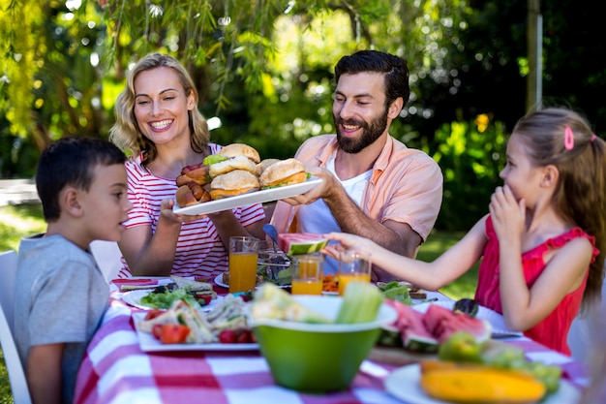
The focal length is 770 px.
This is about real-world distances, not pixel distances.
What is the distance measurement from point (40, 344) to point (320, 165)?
2.10m

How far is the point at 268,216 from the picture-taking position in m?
4.17

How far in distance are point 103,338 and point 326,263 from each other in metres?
1.61

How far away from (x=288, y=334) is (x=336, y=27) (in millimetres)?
18365

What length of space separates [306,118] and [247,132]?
319 centimetres

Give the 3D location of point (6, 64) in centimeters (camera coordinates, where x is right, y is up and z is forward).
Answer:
(-197, 91, 511)

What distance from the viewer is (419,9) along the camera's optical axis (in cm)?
883

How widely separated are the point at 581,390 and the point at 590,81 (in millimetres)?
9141

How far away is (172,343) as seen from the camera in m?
2.04

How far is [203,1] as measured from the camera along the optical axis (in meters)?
5.30

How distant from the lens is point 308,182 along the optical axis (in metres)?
2.94

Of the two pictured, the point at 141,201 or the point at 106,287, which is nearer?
the point at 106,287

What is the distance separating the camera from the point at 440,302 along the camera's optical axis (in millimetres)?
2727

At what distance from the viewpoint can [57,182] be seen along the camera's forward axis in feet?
8.22

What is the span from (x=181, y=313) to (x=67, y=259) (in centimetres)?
45

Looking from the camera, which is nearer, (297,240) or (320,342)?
(320,342)

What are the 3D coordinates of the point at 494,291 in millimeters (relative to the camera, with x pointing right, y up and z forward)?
(679, -316, 2734)

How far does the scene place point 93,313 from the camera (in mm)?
2422

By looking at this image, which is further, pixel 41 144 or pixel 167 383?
pixel 41 144

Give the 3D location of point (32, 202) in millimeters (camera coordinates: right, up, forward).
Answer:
(-5528, 0, 15727)

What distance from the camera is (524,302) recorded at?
239cm

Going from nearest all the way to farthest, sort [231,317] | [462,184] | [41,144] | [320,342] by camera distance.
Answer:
[320,342] → [231,317] → [462,184] → [41,144]

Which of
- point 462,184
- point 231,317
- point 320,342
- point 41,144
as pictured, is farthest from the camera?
point 41,144
